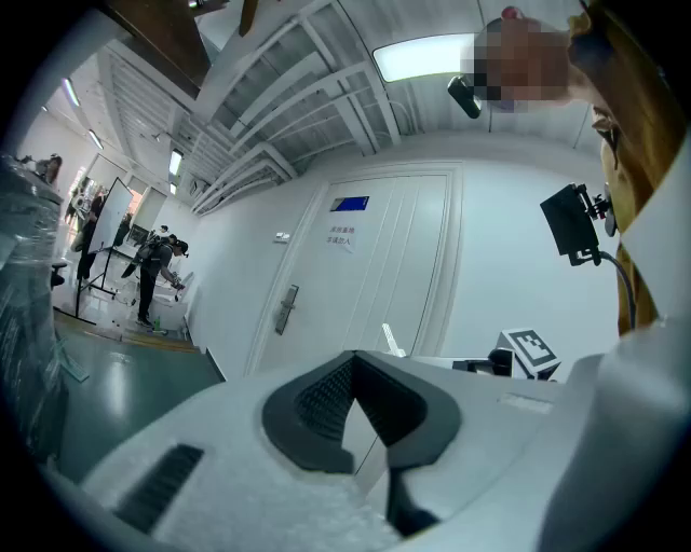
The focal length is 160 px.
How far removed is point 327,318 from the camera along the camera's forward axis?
2.831 feet

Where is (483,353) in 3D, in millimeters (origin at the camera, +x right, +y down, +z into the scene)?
(514, 297, 487)

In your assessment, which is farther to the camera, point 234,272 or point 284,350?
point 234,272

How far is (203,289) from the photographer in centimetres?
188.6

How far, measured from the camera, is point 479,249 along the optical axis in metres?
0.60

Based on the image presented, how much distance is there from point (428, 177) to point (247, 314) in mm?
1634

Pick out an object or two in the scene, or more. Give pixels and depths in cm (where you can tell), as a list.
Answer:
- door ran exposed ceiling racks (275, 116)
- blue sign (350, 204): 104.5 cm

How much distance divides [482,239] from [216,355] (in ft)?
7.53

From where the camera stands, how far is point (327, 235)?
1050 mm

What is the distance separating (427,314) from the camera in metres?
0.64

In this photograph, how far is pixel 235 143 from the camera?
1218mm

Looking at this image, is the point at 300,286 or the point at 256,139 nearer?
the point at 300,286

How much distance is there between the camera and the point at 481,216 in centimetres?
63.8

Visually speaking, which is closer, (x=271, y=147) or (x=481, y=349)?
(x=481, y=349)

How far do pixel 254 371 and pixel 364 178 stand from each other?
161.9 cm

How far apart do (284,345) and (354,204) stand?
1025 millimetres

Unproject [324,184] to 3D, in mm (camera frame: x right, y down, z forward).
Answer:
(-202, -756, 1238)

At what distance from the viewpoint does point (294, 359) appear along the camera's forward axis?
2.904ft
